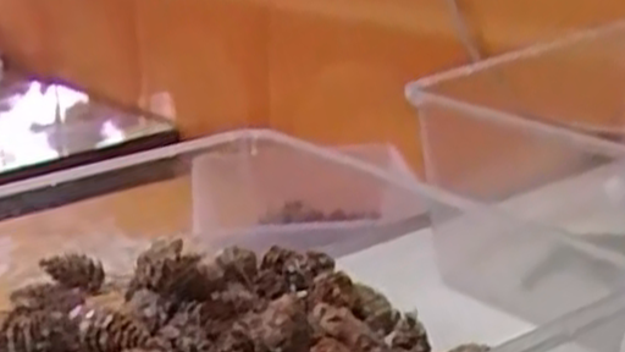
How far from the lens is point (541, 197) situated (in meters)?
0.862

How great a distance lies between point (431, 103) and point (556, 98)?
14.9 centimetres

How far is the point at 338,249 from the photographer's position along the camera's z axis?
79.6cm

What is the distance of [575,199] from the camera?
84.3 cm

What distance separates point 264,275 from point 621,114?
423 millimetres

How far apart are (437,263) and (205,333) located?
0.930ft

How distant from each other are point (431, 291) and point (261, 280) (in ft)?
0.718

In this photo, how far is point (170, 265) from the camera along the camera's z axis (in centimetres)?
51.4

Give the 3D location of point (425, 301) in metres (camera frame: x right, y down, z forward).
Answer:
(0.085, 0.096, 0.727)

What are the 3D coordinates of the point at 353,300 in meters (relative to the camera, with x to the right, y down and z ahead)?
(0.021, 0.066, 0.504)

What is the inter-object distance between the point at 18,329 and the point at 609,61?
0.543 metres

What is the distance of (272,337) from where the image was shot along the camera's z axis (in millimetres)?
467

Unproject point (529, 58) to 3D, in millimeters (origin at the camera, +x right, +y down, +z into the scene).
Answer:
(162, -88, 735)

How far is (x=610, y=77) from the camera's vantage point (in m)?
0.811

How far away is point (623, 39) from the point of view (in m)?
0.802

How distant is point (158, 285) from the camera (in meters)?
0.514

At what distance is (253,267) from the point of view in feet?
1.823
